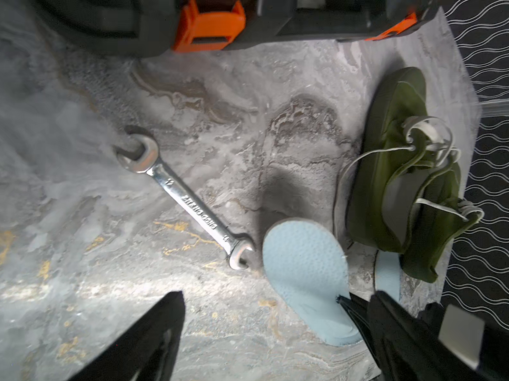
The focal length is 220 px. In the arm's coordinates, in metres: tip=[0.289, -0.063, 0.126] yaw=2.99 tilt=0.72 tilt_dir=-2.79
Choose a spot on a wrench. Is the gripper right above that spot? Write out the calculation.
Wrench: pixel (187, 201)
Going straight down, the gripper lands at: (195, 228)
Offset right in the image ≈ -0.007 m
Offset up in the image ≈ 0.024 m
Image right, in the arm's axes = (cos(yaw), sin(yaw)) = (cos(2.99), sin(2.99)) = (-0.989, 0.151)
Image up, in the arm's axes = (-sin(yaw), cos(yaw)) = (-0.151, -0.989)
Move = offset right × image right + offset up × image up = -0.007 × (-0.989, 0.151) + 0.024 × (-0.151, -0.989) = (0.003, -0.025) m
Goal = tip + move = (0.289, -0.063) + (0.003, -0.025) = (0.292, -0.088) m
Length of the move = √(0.003² + (-0.025)²) = 0.025 m
Lined up (within 0.02 m)? 0.025 ≥ 0.02, so no
